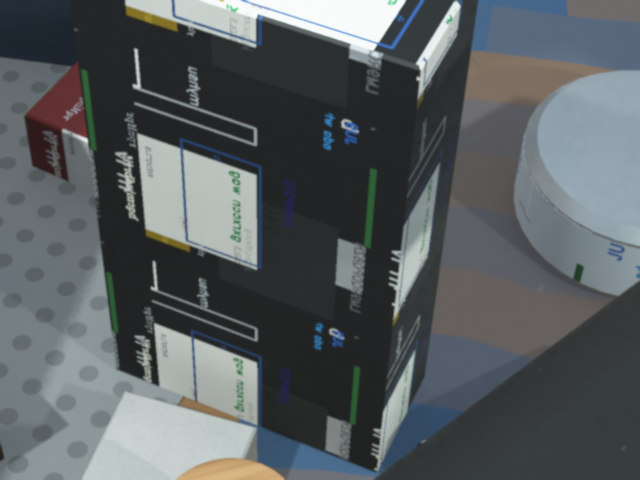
Q1. How far does point (613, 179) lie from the point of view of this shot (cm)?
A1. 48.3cm

Q2. How far does point (250, 326) lie from the point of view of this shot (cm)?
A2. 41.8cm

Q3. How far does point (416, 241) lie from the point of view of this shot (cm)?
A3. 38.1cm

Q4. How far does point (447, 172) lie from the point of view of this shot (cm)?
A4. 38.9cm

